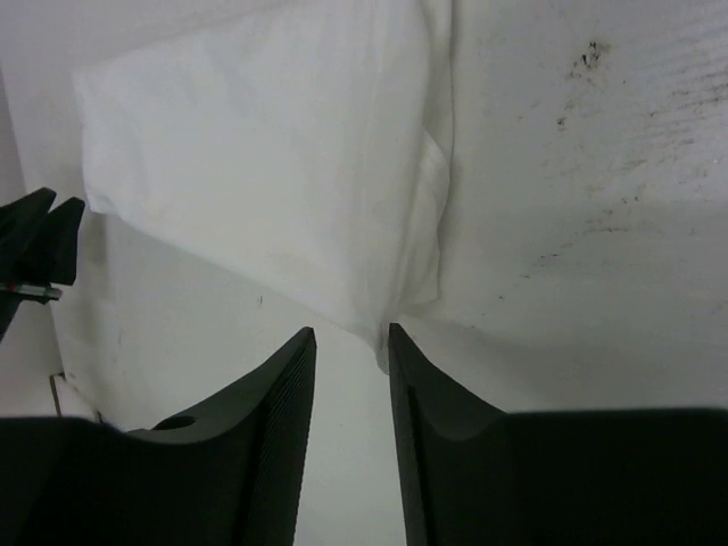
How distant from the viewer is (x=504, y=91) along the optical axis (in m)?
0.14

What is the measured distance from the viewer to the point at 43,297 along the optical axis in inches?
15.66

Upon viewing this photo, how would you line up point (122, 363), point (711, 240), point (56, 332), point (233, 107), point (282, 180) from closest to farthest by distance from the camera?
point (711, 240)
point (282, 180)
point (233, 107)
point (122, 363)
point (56, 332)

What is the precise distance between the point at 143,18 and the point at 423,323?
0.28m

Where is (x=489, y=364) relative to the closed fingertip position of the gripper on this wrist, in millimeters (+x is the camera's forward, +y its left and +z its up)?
(15, -50, -13)

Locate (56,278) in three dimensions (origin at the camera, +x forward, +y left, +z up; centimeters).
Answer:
(39.7, 27.8, -0.1)

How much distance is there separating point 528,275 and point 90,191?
357mm

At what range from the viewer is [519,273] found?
0.492 ft

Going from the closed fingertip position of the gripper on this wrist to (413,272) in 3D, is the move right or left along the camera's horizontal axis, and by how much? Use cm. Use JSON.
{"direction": "right", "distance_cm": 2.3}

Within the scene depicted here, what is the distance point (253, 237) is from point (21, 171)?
61.3cm

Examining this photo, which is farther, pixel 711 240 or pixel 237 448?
pixel 711 240

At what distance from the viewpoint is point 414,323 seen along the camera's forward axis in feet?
0.61

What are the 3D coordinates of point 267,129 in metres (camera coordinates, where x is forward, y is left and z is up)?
(0.219, 0.048, 0.072)

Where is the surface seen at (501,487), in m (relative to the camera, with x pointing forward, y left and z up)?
(0.033, -0.010, -0.016)

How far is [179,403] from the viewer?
1.235ft

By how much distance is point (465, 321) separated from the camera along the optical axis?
0.17 meters

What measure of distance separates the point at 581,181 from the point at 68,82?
0.47m

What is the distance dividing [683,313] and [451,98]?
0.320 feet

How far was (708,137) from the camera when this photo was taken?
11.0 centimetres

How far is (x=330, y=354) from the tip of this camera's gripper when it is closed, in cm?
8.0

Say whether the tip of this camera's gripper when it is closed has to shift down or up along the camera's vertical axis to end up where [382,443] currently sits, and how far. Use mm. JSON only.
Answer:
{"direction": "down", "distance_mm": 59}

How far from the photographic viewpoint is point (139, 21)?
0.30 metres

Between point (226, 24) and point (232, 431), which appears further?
point (226, 24)

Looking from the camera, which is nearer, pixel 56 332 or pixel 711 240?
pixel 711 240

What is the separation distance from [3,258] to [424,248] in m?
0.37

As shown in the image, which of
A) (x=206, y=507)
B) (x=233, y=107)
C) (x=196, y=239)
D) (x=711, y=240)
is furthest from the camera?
(x=196, y=239)

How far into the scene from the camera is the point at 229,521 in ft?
0.20
